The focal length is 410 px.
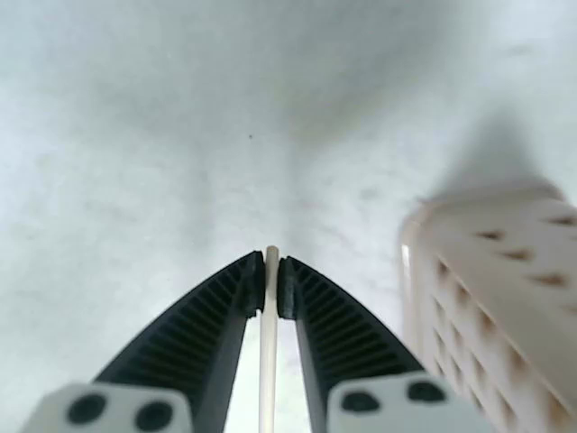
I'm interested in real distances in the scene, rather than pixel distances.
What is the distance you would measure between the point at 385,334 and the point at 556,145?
0.326 feet

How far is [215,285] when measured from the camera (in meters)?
0.115

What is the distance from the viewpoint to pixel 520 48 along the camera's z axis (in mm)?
128

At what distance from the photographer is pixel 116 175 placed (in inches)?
5.45

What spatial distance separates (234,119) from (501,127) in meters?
0.090

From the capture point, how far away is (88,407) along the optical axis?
0.072m

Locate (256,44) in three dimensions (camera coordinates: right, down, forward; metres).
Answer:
(-0.012, -0.052, 0.123)

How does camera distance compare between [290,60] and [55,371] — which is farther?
[55,371]

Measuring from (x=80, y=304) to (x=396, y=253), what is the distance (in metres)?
0.124

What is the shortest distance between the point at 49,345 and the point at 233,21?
14.5 cm

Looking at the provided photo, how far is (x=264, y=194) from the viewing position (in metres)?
0.144

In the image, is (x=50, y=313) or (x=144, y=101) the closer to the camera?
(x=144, y=101)

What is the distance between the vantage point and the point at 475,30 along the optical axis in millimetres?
125

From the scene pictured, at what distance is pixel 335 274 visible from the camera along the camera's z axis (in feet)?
0.527

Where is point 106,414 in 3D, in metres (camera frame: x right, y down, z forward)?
(-0.033, 0.034, 0.070)

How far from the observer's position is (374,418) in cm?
7.3

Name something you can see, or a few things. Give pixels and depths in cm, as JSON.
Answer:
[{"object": "basket wall", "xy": [496, 289], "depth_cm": 11.6}]
